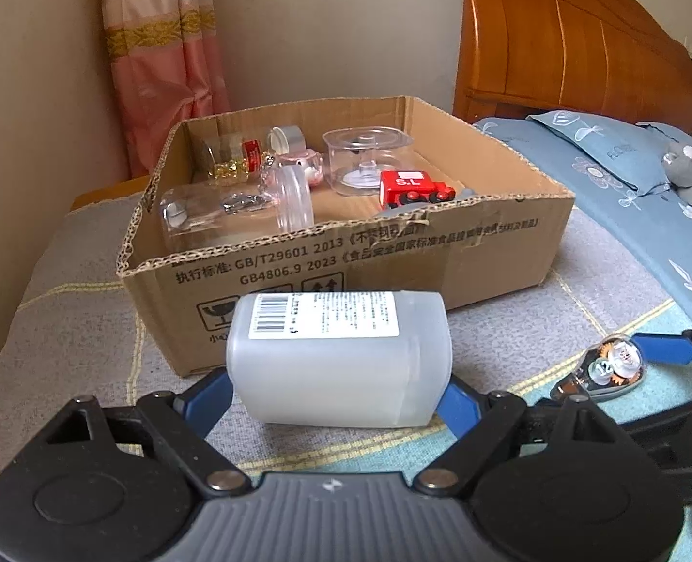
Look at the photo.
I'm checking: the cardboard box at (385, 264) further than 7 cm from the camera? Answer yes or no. Yes
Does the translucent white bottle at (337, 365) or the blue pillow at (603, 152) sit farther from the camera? The blue pillow
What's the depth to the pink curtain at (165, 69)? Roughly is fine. 53 cm
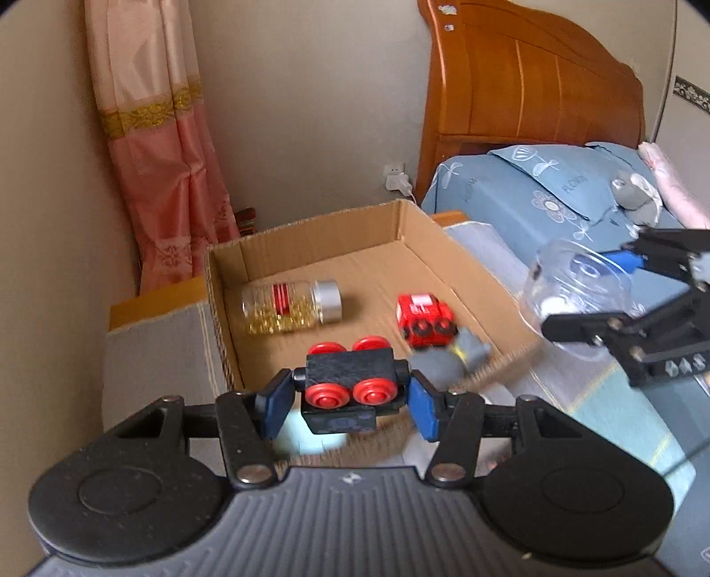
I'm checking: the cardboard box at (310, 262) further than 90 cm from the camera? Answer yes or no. No
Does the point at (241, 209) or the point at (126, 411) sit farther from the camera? The point at (241, 209)
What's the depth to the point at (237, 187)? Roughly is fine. 98 cm
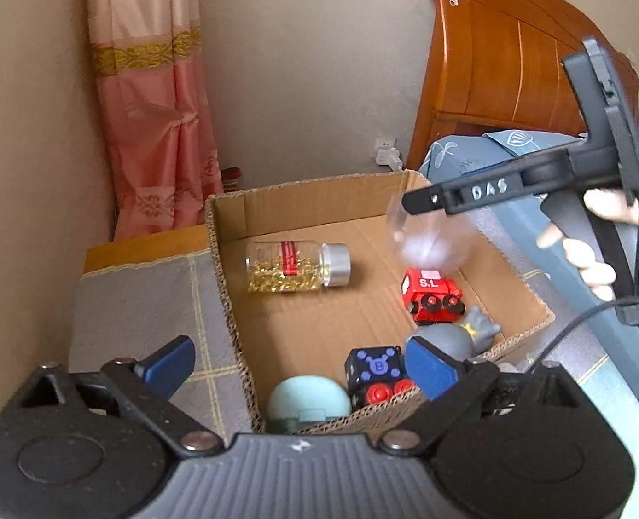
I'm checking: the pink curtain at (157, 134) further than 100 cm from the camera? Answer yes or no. No
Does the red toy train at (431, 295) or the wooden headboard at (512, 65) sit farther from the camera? The wooden headboard
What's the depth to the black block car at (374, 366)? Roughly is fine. 24 cm
